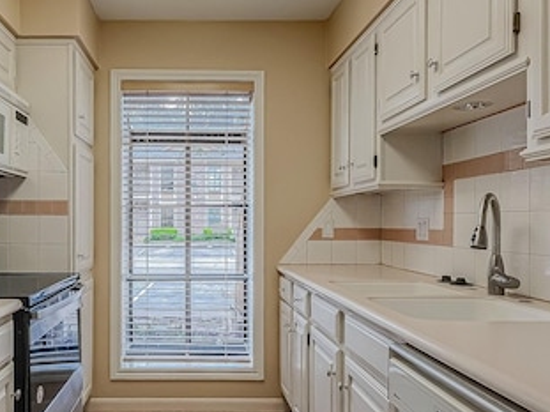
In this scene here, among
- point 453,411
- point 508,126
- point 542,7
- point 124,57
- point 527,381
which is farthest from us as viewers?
point 124,57

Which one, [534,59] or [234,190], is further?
[234,190]

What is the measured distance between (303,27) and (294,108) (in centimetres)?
54

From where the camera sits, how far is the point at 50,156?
2343mm

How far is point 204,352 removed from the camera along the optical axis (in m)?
3.01

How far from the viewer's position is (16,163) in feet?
6.95

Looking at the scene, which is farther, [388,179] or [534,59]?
[388,179]

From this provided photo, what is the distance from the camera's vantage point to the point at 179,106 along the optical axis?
119 inches

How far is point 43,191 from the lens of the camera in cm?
236

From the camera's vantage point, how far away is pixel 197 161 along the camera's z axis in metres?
3.05

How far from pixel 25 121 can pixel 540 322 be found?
2.30 m

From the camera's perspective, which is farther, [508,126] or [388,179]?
[388,179]

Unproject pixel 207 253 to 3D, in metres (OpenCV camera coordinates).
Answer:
(-0.48, 0.33, 3.07)

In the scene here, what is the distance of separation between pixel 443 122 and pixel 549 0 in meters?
0.93

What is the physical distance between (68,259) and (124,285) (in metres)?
0.59

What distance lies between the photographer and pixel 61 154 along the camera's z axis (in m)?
2.35

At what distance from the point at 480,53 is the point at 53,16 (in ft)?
6.70

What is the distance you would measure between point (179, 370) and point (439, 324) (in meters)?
2.07

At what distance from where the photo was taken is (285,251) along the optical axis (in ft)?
10.1

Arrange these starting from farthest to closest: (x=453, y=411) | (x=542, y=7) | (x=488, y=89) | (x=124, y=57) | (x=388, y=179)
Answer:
1. (x=124, y=57)
2. (x=388, y=179)
3. (x=488, y=89)
4. (x=542, y=7)
5. (x=453, y=411)

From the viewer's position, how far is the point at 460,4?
5.66ft

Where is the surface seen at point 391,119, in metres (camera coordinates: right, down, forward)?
(0.50, -0.40, 2.28)

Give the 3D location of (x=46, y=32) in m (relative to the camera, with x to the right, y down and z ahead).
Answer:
(-1.25, -0.94, 2.32)
